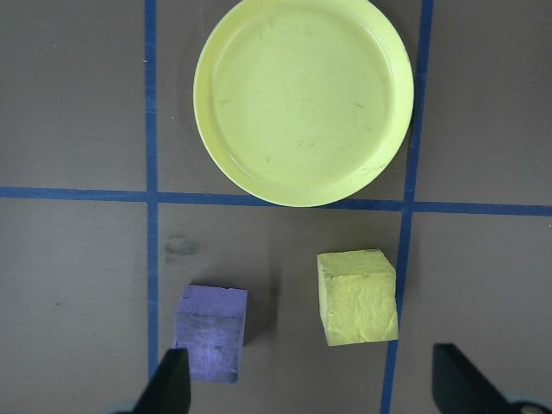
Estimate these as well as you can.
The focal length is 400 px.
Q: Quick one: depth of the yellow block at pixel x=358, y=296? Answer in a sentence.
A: It's roughly 32.9 cm from the lens.
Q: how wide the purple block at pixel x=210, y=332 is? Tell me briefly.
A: Around 5.8 cm across.
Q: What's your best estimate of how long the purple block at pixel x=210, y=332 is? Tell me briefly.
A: About 8.3 cm.
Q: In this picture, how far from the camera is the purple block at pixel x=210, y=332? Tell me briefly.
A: Roughly 33.4 cm.
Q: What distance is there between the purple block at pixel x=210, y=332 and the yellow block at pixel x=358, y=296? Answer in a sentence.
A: The distance is about 12.7 cm.
